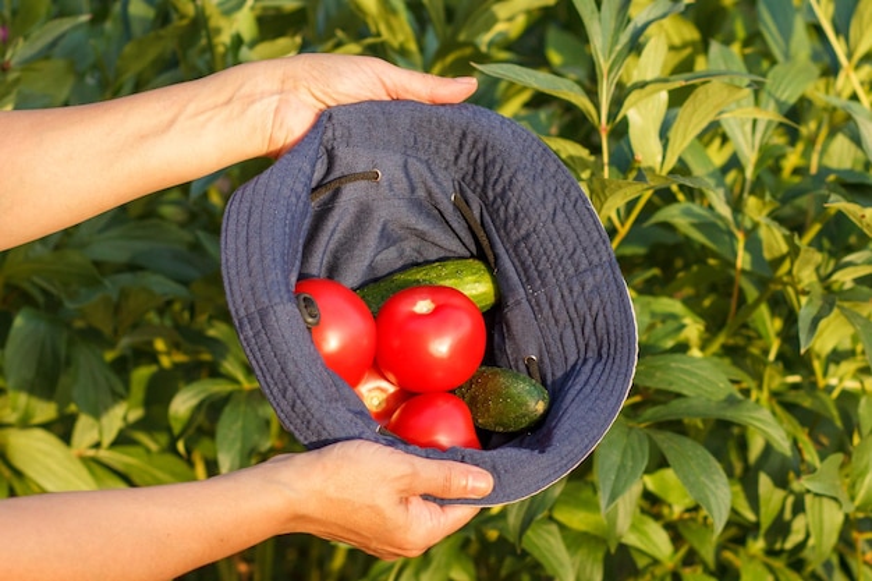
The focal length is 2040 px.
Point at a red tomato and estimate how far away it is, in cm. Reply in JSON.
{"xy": [429, 339], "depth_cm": 128.7}
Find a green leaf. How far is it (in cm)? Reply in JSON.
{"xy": [722, 413], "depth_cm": 137.6}
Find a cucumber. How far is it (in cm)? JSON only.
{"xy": [436, 275], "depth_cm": 136.3}
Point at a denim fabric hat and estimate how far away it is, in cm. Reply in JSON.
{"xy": [419, 219], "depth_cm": 136.8}
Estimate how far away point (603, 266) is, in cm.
128.8
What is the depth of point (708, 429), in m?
1.501
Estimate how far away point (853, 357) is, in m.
1.521
